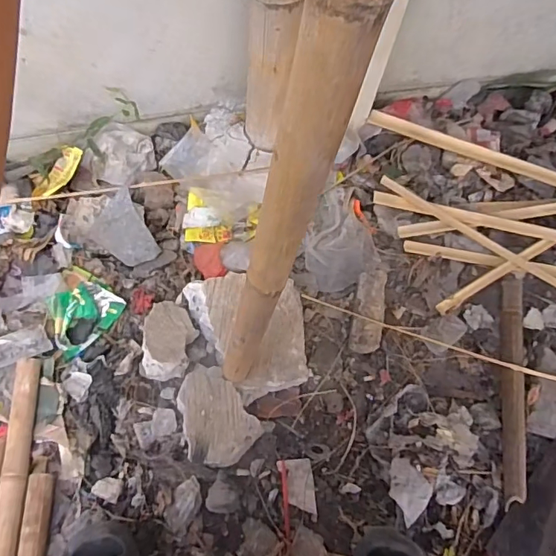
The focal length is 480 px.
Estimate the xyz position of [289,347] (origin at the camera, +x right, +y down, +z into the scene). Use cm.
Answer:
(1.8, 12.5, 84.2)

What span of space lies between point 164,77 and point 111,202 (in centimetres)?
27.2

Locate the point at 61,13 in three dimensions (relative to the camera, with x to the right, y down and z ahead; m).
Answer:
(-0.357, -0.431, 0.778)

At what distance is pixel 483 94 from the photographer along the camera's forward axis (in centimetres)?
115.4

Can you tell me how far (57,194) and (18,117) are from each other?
16.2cm

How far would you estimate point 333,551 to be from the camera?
754mm

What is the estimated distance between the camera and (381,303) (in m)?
0.892

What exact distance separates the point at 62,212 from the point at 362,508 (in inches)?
32.05

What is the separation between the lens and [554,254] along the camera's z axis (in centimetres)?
101.7

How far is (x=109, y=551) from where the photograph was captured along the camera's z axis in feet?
2.238

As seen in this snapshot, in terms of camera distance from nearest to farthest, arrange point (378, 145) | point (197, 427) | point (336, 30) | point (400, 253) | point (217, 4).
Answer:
point (336, 30), point (197, 427), point (217, 4), point (400, 253), point (378, 145)

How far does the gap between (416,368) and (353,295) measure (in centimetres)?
17.7

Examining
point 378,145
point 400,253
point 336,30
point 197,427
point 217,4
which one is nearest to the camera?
point 336,30

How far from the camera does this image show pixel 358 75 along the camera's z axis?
11.39 inches

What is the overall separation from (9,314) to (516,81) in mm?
1199

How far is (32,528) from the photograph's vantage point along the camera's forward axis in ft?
2.299

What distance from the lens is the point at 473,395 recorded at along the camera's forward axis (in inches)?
34.86

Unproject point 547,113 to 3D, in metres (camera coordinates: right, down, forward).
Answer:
(0.595, -0.362, 1.127)

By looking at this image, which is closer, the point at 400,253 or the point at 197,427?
the point at 197,427

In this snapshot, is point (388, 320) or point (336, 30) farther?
point (388, 320)

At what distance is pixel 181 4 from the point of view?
84.4 cm

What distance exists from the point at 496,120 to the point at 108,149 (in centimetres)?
86.4

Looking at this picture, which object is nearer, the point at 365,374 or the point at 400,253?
the point at 365,374
